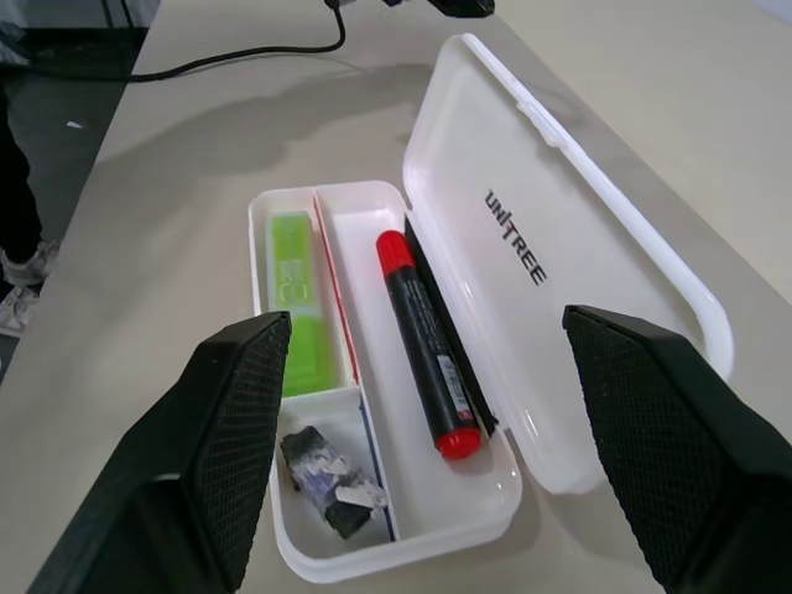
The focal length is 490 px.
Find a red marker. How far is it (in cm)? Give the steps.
Location: (430, 343)
Edges: (407, 351), (445, 337)
Apparent size = sqrt((445 - 407)**2 + (351 - 337)**2) = 40 px
True size ~ 1.6 cm
Distance = focal length * true size / apparent size = 490 * 1.6 / 40 = 19.6 cm
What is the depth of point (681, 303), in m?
0.120
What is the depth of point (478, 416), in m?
0.194
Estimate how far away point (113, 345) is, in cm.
21.6
